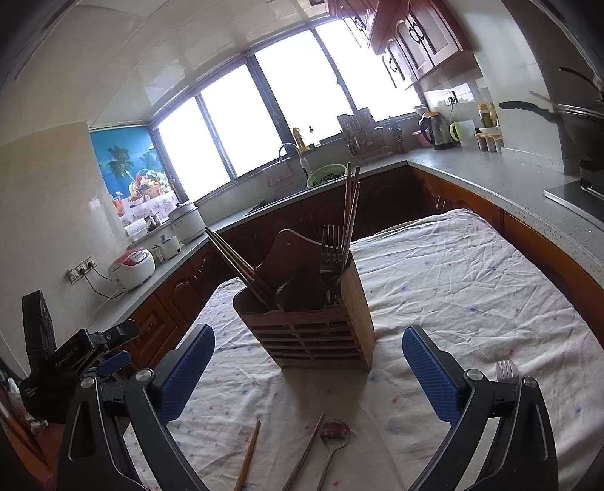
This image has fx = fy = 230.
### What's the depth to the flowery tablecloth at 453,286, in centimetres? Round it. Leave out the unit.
32

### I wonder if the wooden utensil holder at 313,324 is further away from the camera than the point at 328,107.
no

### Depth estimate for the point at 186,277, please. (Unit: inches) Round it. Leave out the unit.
51

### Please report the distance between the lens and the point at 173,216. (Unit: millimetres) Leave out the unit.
1648

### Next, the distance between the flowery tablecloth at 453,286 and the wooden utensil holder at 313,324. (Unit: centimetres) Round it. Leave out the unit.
24

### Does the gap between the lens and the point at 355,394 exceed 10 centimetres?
yes

